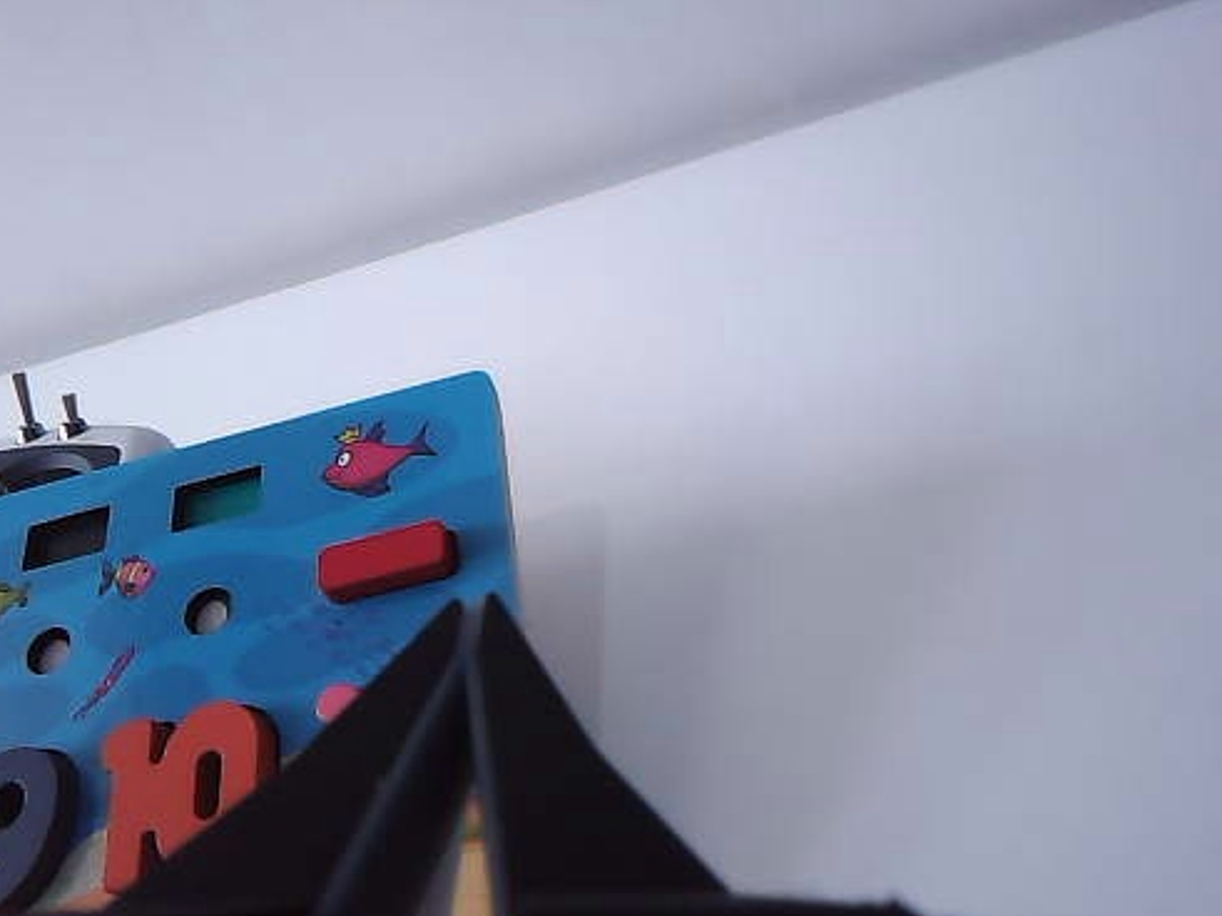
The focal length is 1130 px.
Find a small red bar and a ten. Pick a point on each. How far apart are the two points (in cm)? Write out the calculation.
Small red bar: at (391, 561), depth ~ 26.3 cm
Ten: at (190, 785), depth ~ 24.6 cm
Gap in the image plane ~ 6.2 cm
Depth gap = 26.3 - 24.6 = 1.7 cm
Straight-line distance = sqrt(gap in the image plane**2 + depth gap**2) = sqrt(6.2**2 + 1.7**2) = 6.4 cm
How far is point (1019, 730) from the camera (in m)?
0.246
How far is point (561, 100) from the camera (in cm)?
53.9
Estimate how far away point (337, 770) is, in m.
0.099
